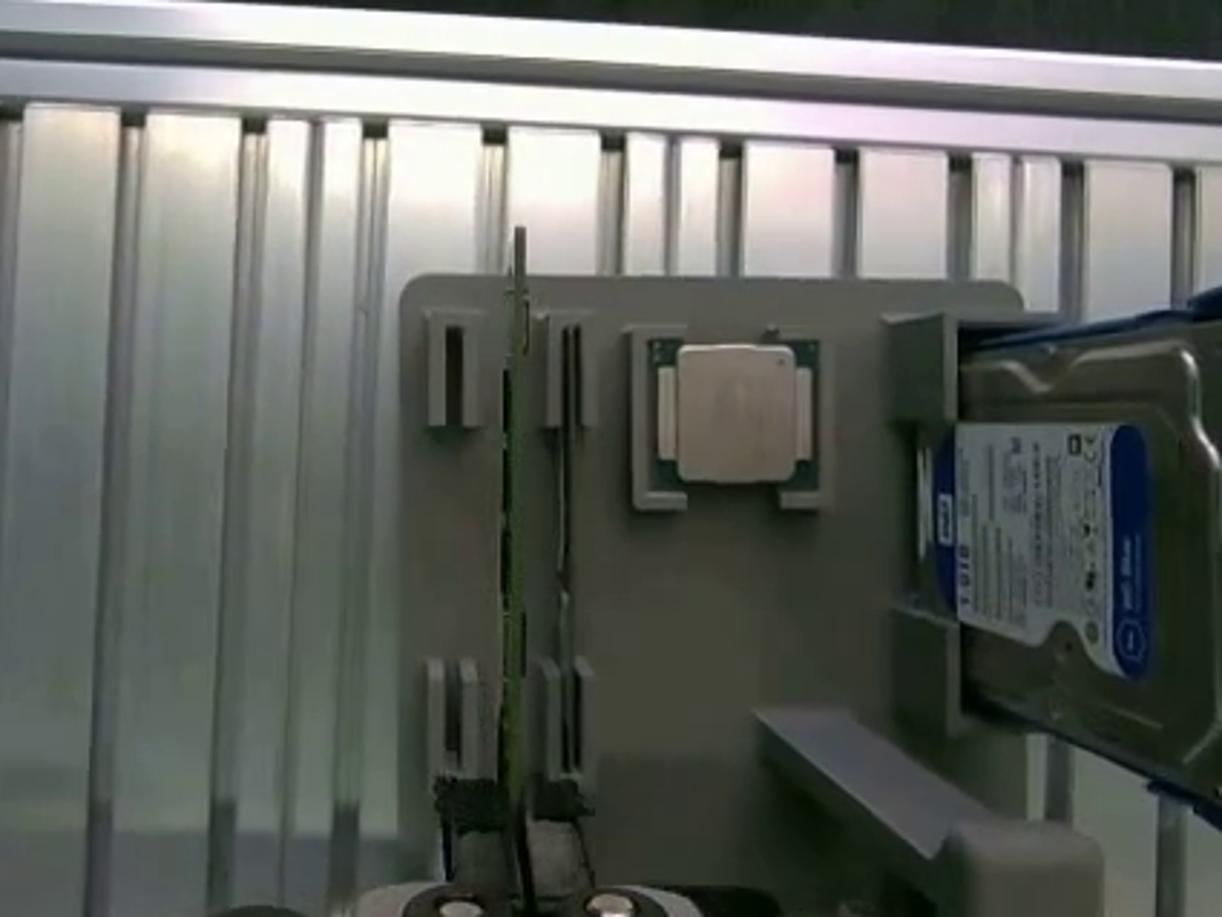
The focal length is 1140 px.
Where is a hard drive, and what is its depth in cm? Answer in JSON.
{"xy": [1131, 567], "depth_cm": 26.0}
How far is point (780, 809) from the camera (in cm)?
36.7
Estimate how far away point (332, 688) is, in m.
0.367
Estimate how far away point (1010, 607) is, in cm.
31.1
